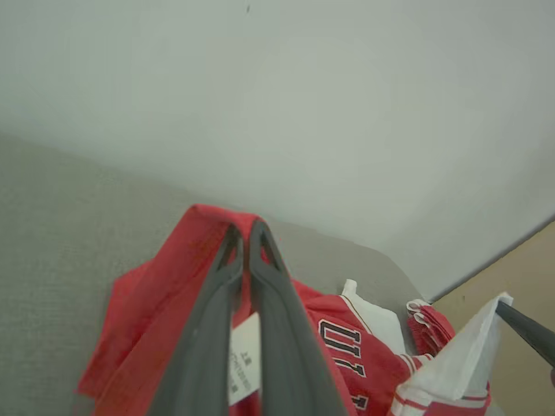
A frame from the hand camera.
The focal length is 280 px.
Measured from the camera, the closer of the surface at (383, 95) and the surface at (113, 60) is the surface at (113, 60).
In this image, the depth of the surface at (295, 306) is roughly 6.9cm.
The scene depth at the surface at (439, 242) is 104.2cm.
From the camera's viewpoint, the closer of the surface at (147, 229) and the surface at (481, 141) is the surface at (147, 229).
Along the camera's viewing axis, the surface at (381, 40) is 48.4cm out.
